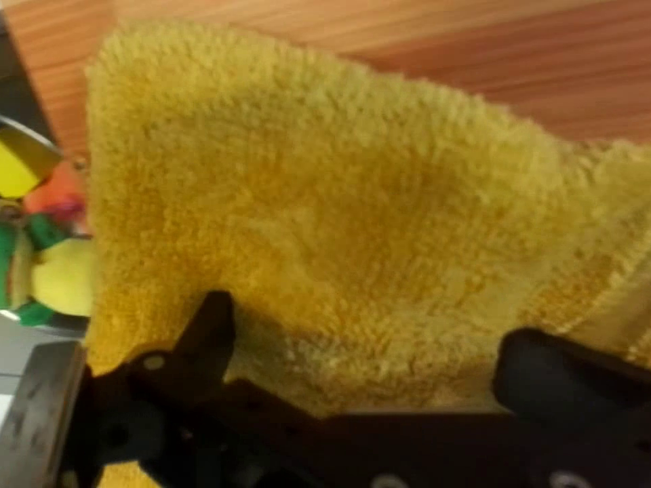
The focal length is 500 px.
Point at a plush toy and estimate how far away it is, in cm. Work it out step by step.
Pixel: (32, 278)
Endpoints: (29, 325), (34, 214)
Span in the image = sqrt((34 - 29)^2 + (325 - 214)^2) = 111 px
Physical span: about 5.4 cm
Depth = focal length * physical span / span in the image = 500 * 5.4 / 111 = 24.3 cm
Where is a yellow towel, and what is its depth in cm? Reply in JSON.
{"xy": [318, 185], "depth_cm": 12.5}
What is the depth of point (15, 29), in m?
0.14
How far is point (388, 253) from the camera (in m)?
0.12
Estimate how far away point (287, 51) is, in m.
0.12
